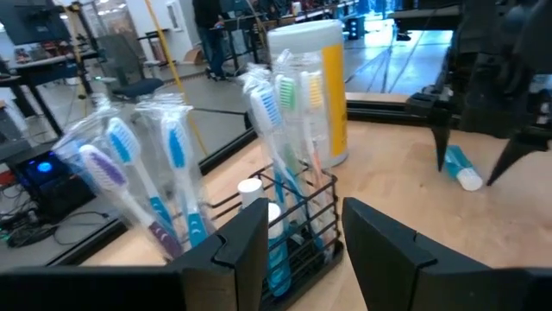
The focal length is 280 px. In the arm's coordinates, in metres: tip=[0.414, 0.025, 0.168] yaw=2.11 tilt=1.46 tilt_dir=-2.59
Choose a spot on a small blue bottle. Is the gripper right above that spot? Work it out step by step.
Small blue bottle: at (459, 167)
Where the gripper would land: below the picture
Offset right in the picture: about 0.218 m
Offset up in the picture: about 0.237 m
Picture right, in the arm's axes = (cos(yaw), sin(yaw)) = (cos(2.11), sin(2.11)) = (-0.513, 0.858)
Picture up, in the arm's axes = (-sin(yaw), cos(yaw)) = (-0.858, -0.513)
Move = offset right * picture right + offset up * picture up = 0.218 * (-0.513, 0.858) + 0.237 * (-0.858, -0.513) = (-0.315, 0.065) m
Goal = tip + move = (0.414, 0.025) + (-0.315, 0.065) = (0.099, 0.090) m
Length of the move = sqrt((-0.315)^2 + 0.065^2) = 0.322 m
Lined up (within 0.02 m)? 0.322 >= 0.02, so no
